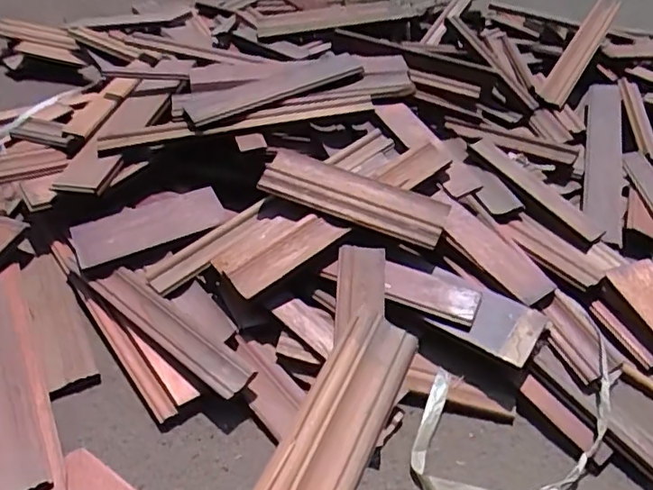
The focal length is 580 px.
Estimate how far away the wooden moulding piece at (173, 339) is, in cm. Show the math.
Endpoints: (108, 276), (243, 388)
Real size ≈ 22.9 cm
Apparent size = √((243 - 108)² + (388 - 276)²) = 175 px
Depth = focal length × real size / apparent size = 580 × 22.9 / 175 = 75.9 cm
